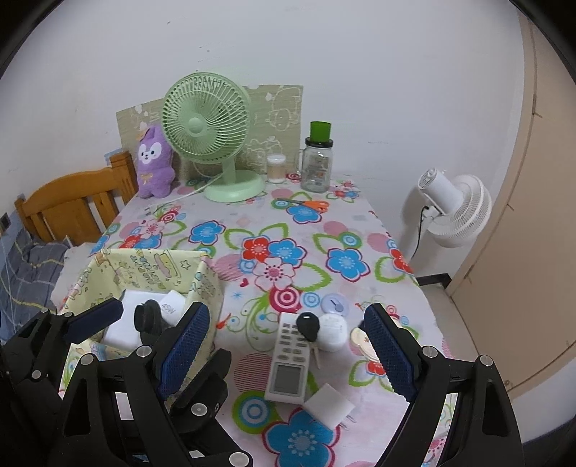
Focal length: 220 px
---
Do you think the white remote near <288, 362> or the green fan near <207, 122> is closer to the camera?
The nearer one is the white remote.
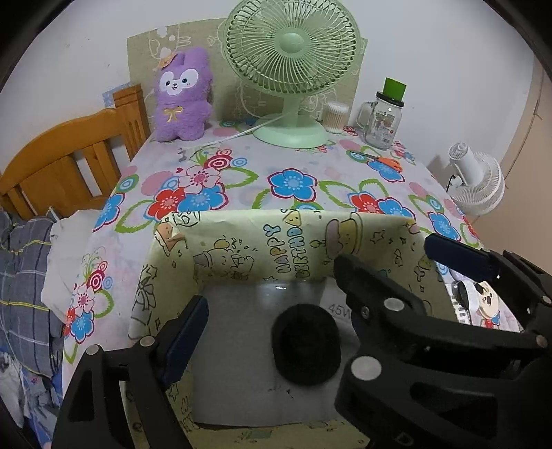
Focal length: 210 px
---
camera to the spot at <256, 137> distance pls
The spot at <256, 137> sits about 41.2 cm away.
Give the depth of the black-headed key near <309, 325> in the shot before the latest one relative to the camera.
About 26.4 cm from the camera.
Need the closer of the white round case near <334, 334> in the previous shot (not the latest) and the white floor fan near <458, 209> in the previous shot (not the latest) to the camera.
It's the white round case.
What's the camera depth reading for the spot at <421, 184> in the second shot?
Looks like 37.7 cm.
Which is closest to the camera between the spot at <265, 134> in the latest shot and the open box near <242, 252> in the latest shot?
Pretty sure it's the open box near <242, 252> in the latest shot.
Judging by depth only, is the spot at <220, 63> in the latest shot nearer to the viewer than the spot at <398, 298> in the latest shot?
no
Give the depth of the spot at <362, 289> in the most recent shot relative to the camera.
Somewhere near 8.0 cm.
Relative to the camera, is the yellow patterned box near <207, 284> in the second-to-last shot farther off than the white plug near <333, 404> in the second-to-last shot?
yes
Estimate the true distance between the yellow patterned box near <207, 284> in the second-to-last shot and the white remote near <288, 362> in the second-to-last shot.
Roughly 13.4 cm in a straight line.
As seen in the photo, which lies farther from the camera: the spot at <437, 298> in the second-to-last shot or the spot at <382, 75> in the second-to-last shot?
I'd go with the spot at <437, 298> in the second-to-last shot.
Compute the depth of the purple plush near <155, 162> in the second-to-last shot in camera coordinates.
It's about 51.2 cm away.
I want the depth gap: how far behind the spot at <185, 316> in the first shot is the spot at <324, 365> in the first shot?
It's 15.3 cm deeper.
